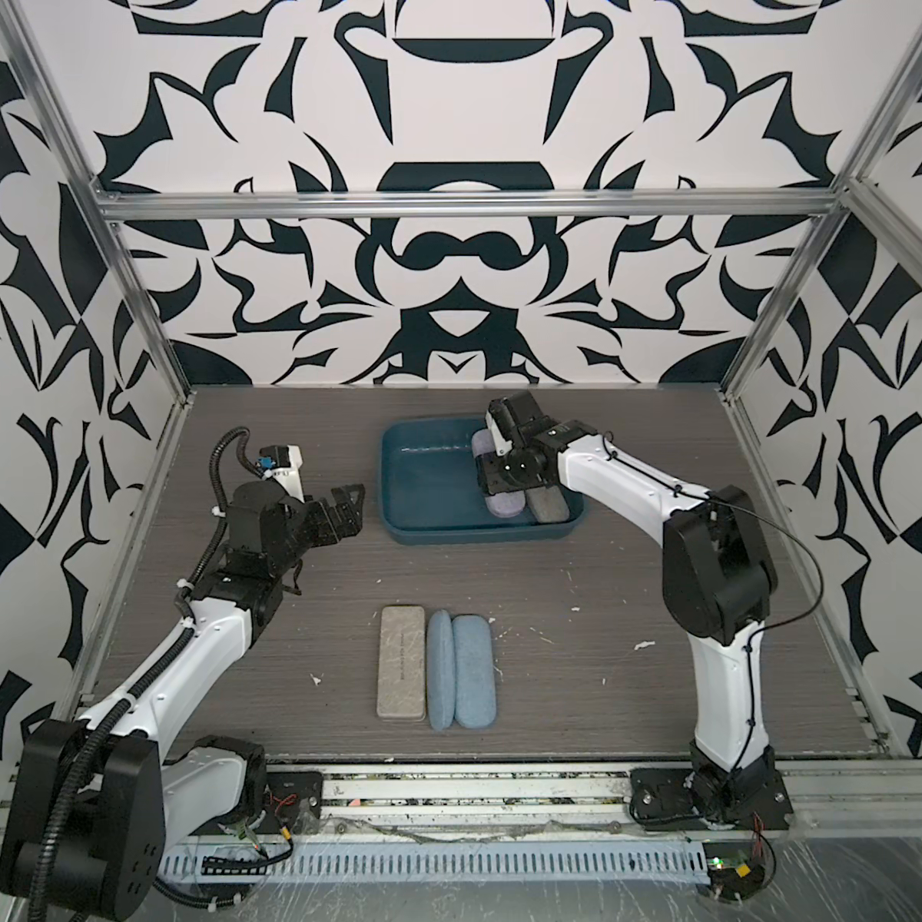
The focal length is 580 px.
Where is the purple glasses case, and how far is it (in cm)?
(502, 505), 95.0 cm
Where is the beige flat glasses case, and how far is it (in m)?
(401, 662), 0.839 m
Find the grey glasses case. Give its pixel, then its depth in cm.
(548, 504), 101.4 cm
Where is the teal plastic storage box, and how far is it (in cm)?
(431, 492), 104.2 cm
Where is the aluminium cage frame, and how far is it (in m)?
(569, 197), 0.973 m
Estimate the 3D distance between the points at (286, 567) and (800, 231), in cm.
101.0
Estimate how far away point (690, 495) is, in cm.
58.3
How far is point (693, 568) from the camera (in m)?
0.538
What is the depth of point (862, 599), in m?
0.920
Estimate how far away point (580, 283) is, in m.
1.099
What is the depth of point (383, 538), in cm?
99.1
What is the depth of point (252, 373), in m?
1.246
